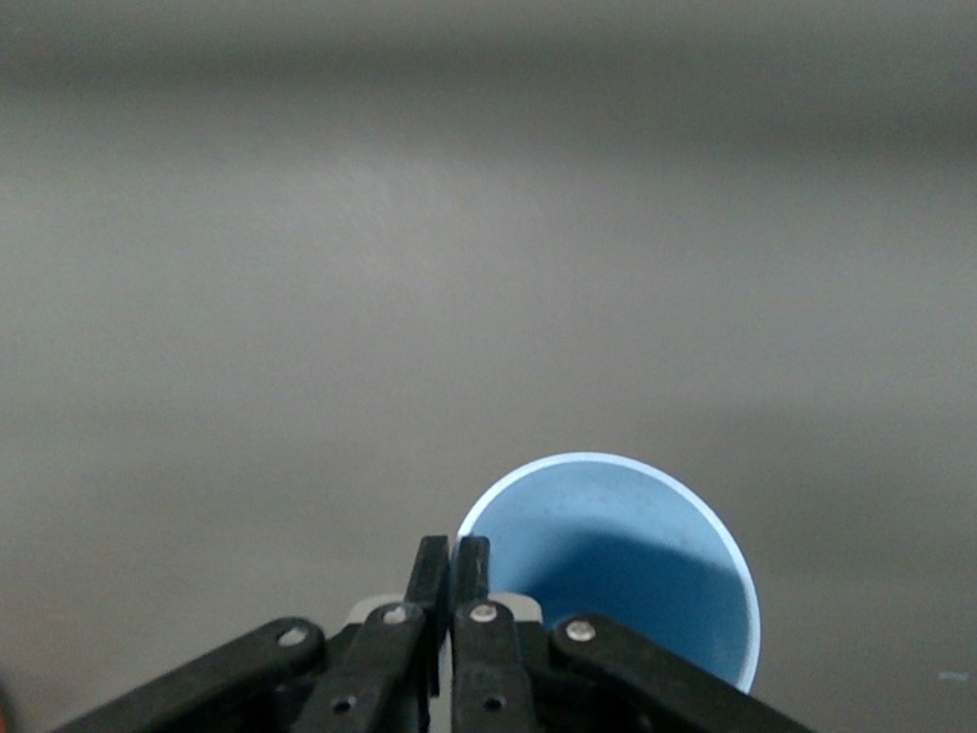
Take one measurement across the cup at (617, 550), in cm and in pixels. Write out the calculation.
Actual size ≈ 7.4 cm
Opposite edges: (476, 502), (757, 599)
Apparent size = √((757 - 476)² + (599 - 502)²) = 297 px
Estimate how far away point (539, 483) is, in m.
0.171
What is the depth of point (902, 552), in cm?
50.2
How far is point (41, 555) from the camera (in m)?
0.636
